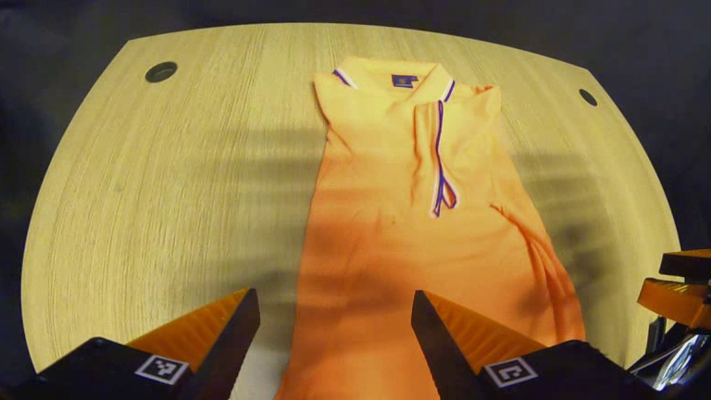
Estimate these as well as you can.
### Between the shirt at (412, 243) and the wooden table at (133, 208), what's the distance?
30.7 cm

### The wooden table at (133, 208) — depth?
26.4 cm

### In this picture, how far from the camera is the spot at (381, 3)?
41.4 cm

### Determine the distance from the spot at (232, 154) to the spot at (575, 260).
45.5 cm

